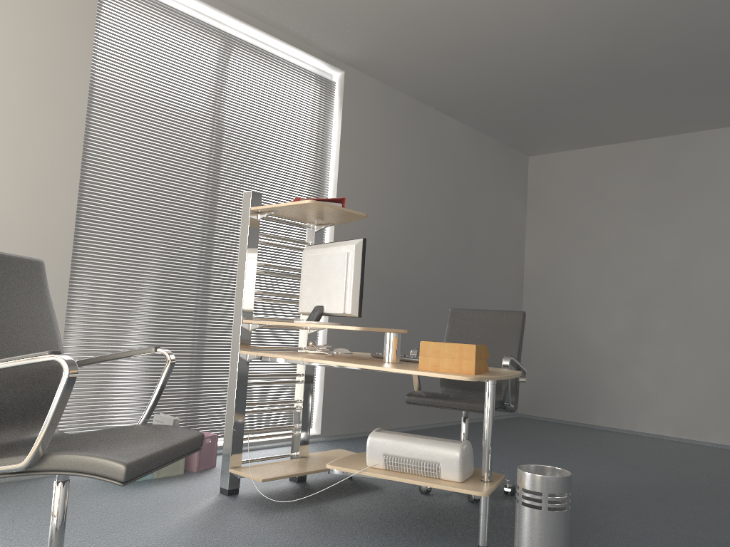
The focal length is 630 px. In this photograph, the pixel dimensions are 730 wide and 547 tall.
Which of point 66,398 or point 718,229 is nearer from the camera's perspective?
point 66,398

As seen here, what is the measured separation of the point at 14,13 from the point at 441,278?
4022mm

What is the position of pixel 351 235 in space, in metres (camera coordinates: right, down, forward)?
(-0.11, -0.31, 5.12)

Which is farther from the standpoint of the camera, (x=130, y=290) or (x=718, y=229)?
(x=718, y=229)

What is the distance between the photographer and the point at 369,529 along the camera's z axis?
9.17 ft

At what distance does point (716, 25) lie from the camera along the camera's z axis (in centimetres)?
412

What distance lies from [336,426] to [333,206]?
243 centimetres

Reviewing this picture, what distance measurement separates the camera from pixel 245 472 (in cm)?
312

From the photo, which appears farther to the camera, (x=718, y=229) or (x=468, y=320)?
(x=718, y=229)

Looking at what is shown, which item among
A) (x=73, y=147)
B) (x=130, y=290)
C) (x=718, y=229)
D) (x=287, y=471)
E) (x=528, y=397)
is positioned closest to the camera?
(x=287, y=471)

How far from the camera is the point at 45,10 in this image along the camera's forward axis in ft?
11.1

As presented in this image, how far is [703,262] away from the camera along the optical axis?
601 centimetres

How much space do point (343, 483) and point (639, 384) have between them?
3.92m

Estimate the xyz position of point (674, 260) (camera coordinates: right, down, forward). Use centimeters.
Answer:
(303, -13, 619)

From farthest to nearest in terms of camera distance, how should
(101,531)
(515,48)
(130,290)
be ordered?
(515,48), (130,290), (101,531)

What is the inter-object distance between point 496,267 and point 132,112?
13.8 feet

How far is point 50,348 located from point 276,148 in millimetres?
2913

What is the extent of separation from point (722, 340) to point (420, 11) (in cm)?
412

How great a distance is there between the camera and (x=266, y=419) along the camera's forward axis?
14.9 feet

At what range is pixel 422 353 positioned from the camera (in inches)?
99.5

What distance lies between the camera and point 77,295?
3.56 m

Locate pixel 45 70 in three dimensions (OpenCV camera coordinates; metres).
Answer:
(-1.70, -1.09, 3.38)

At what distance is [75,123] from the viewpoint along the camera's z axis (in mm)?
3487
